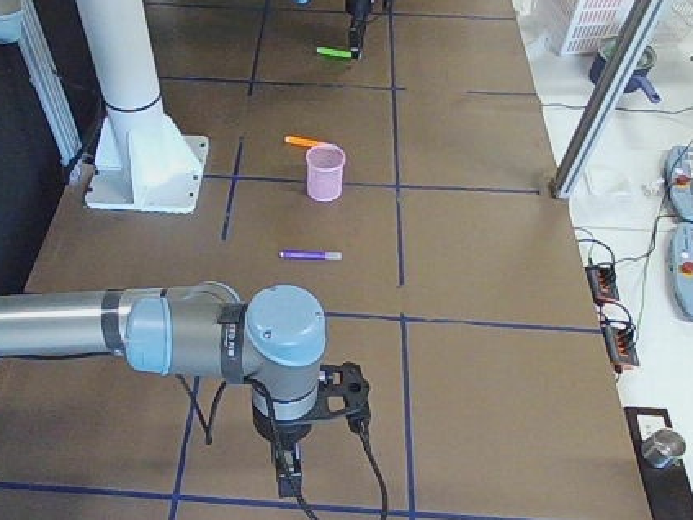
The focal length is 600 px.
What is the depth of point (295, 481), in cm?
71.9
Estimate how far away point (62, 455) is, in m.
1.064
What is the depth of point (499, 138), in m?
1.569
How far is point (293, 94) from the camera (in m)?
1.683
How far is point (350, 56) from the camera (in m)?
1.769
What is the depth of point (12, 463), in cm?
105.7
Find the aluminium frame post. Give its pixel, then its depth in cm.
(563, 185), 141.3 cm
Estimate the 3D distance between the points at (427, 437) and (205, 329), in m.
0.637
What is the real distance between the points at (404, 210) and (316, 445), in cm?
63.5
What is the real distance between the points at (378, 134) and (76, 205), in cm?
78.2
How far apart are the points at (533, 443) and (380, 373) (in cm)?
30.0
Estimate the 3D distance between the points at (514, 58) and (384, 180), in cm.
68.3
